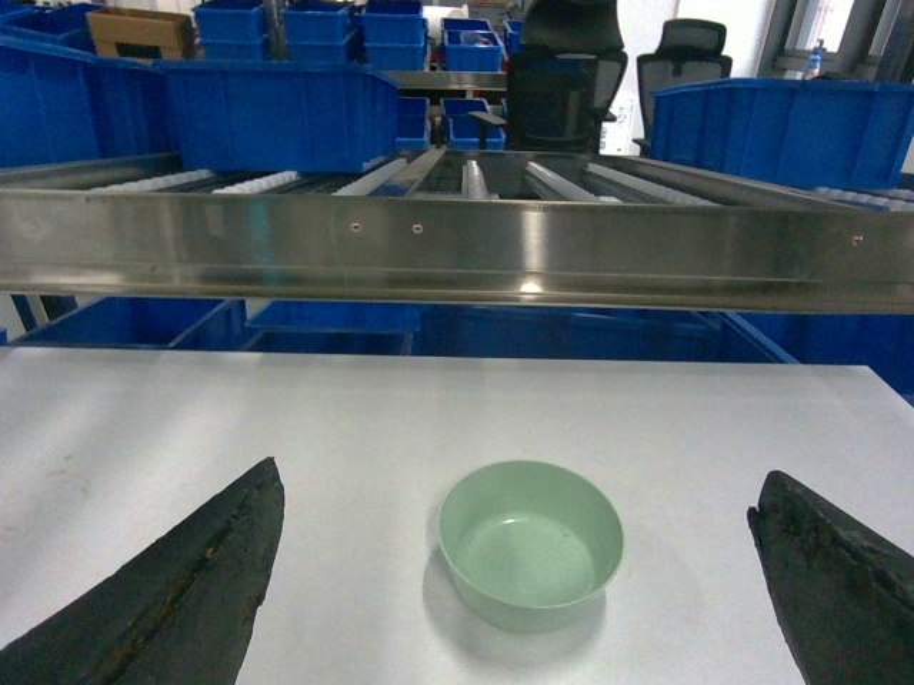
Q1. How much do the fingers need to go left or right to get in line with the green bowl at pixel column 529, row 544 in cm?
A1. 3.0cm to the right

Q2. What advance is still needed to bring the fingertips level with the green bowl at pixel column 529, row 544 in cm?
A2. 20.8cm

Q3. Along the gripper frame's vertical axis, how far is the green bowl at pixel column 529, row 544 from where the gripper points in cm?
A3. 25.3cm down

